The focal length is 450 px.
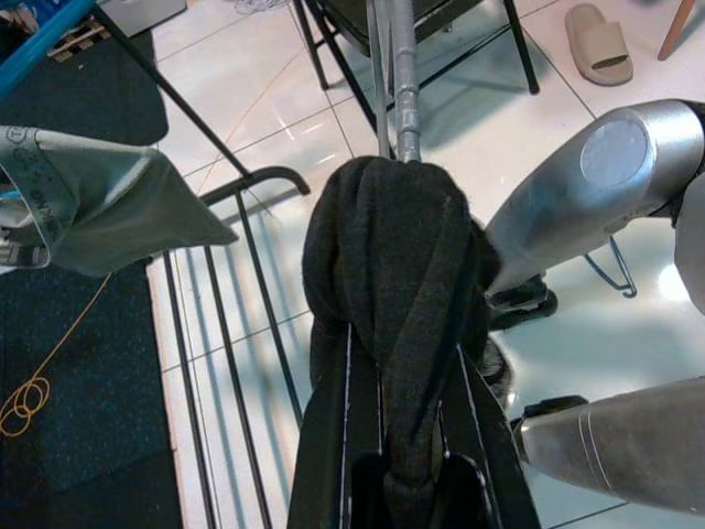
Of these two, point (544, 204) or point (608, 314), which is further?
point (608, 314)

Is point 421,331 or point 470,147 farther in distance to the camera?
point 470,147

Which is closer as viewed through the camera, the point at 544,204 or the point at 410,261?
the point at 410,261

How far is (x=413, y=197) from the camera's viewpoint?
8.3 cm

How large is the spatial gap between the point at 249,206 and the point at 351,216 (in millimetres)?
1100

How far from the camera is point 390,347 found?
0.075 metres

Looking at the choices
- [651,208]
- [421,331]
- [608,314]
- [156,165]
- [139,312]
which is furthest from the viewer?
[139,312]

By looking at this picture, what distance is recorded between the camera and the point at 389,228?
82mm

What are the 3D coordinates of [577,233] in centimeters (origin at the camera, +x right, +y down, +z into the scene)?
(19.4, -2.7, 39.0)

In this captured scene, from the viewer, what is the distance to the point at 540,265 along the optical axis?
1.629 ft

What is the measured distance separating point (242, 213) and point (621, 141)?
91.2cm

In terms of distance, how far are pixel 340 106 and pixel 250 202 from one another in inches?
13.73

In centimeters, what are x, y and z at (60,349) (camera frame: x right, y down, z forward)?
(-73.1, 21.4, 111.9)

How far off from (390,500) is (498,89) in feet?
3.710

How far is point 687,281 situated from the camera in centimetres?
32.0

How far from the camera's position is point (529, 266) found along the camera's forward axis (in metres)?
0.499

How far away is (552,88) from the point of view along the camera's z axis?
3.306 ft

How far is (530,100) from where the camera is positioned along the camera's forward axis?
1.012 meters

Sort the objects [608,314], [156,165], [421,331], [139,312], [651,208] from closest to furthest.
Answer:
[421,331] → [651,208] → [156,165] → [608,314] → [139,312]

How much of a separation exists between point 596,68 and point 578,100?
9.3 centimetres

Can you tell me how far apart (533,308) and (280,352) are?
506mm

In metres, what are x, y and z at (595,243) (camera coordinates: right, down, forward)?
(0.219, -0.019, 0.409)

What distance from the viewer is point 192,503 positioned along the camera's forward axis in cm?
86.6
